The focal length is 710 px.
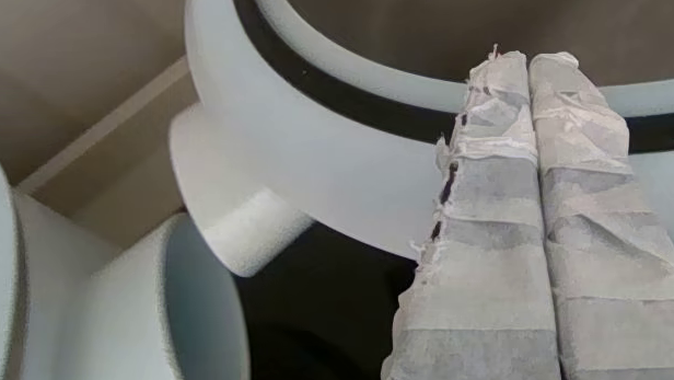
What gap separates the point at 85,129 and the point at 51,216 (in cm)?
18.5

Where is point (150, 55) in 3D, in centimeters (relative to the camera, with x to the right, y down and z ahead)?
(-10.7, -8.0, 43.8)

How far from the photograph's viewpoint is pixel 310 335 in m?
0.325

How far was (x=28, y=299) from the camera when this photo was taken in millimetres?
223

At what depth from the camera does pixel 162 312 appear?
217 mm

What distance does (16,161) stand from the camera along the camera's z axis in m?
0.460

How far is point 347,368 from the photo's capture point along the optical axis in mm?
309

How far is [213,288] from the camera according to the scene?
239 millimetres

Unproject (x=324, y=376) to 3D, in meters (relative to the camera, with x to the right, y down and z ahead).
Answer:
(-0.004, 0.077, 0.313)

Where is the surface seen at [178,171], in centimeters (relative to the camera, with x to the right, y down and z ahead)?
(-5.0, -0.7, 24.6)

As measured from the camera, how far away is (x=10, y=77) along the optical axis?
1.390 ft

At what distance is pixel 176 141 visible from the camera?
0.835 feet

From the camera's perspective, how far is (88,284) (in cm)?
25.0
